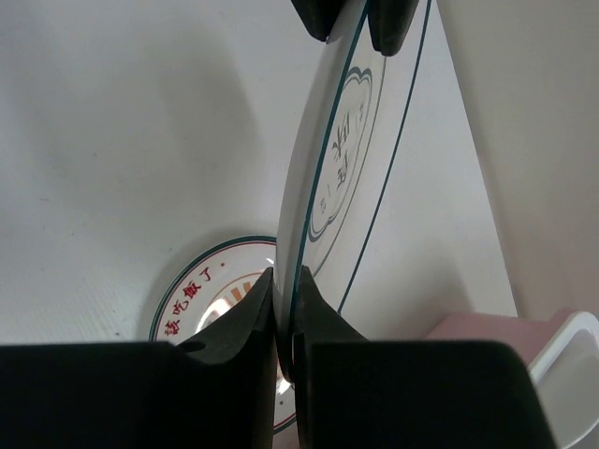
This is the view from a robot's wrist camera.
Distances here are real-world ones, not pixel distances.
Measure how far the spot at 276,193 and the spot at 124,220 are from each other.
13.3 centimetres

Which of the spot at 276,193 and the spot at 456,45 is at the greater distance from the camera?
the spot at 456,45

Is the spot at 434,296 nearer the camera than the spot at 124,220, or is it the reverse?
the spot at 124,220

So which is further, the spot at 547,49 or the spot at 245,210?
the spot at 547,49

